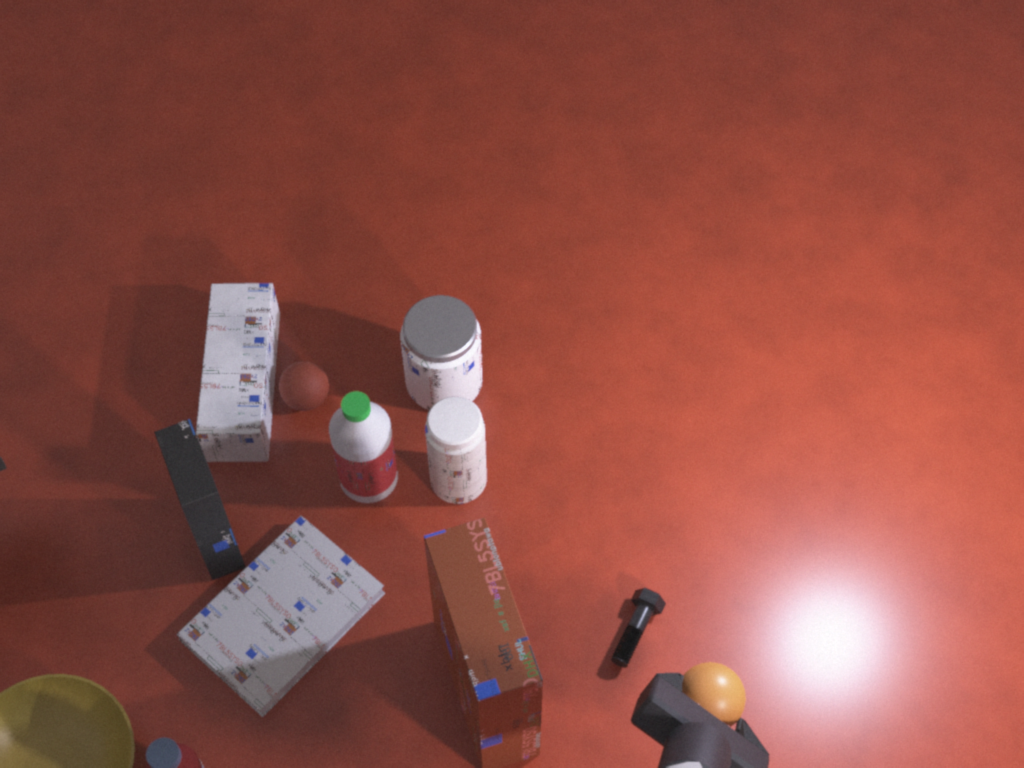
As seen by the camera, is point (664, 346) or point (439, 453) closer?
point (439, 453)

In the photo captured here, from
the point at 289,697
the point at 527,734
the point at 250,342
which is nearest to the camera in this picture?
the point at 527,734

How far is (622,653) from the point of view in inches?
65.29

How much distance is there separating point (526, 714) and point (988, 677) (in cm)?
51.5

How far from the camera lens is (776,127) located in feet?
6.70

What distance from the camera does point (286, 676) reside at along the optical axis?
1650mm

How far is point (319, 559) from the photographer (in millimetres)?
1716

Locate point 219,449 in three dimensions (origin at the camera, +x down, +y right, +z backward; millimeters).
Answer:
(73, -327, -1774)

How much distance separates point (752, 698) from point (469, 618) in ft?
1.21

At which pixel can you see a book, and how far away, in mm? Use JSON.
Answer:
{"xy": [281, 615], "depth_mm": 1684}

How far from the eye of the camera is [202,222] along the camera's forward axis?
1968 millimetres

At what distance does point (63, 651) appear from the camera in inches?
66.41

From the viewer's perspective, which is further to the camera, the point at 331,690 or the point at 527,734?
the point at 331,690

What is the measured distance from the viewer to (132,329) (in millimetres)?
1890

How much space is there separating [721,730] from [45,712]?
0.70 m

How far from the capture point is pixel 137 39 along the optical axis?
6.953 feet

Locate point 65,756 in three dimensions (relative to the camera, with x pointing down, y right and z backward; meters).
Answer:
(0.381, -0.457, -1.625)

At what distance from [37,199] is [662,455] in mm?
846

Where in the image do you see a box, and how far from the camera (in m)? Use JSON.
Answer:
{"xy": [238, 373], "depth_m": 1.780}
